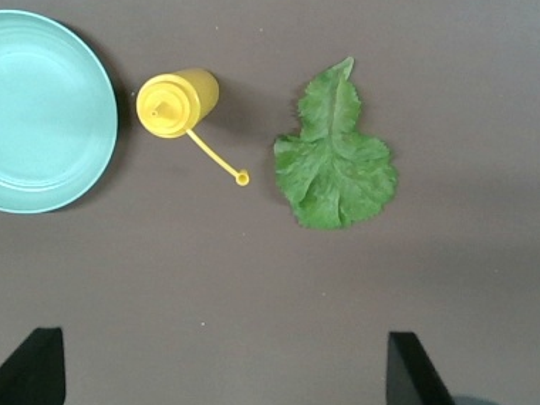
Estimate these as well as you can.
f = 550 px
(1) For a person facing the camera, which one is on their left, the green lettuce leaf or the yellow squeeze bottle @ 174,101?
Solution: the green lettuce leaf
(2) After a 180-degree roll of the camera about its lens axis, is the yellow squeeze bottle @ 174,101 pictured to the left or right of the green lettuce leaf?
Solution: right
